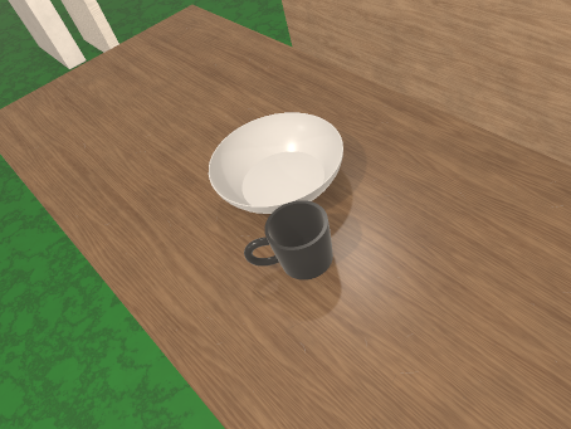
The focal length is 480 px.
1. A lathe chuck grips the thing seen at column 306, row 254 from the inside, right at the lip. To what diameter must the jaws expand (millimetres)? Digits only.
65
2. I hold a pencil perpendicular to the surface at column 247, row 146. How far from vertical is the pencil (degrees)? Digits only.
52
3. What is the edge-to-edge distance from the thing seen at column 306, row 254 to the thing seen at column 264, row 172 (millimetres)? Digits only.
11
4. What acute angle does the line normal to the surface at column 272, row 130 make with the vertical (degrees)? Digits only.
58
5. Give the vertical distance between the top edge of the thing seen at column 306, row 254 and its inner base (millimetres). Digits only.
61
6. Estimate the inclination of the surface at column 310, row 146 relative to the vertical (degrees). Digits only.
47
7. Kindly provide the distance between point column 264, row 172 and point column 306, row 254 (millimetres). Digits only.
207
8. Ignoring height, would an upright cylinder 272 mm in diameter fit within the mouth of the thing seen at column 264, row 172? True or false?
False
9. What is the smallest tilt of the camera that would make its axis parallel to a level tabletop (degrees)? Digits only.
46
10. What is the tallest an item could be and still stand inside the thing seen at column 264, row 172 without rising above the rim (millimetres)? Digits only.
46
